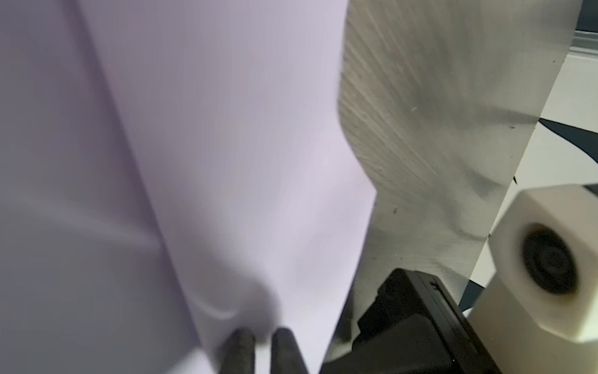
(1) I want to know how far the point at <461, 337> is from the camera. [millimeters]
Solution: About 160 millimeters
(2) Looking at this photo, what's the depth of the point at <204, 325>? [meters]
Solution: About 0.091 meters
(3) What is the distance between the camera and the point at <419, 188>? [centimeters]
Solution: About 21.5 centimeters
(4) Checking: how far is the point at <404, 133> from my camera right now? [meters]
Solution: About 0.161 meters
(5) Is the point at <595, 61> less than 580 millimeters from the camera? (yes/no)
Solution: No
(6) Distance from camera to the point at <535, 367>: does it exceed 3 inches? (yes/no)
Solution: Yes
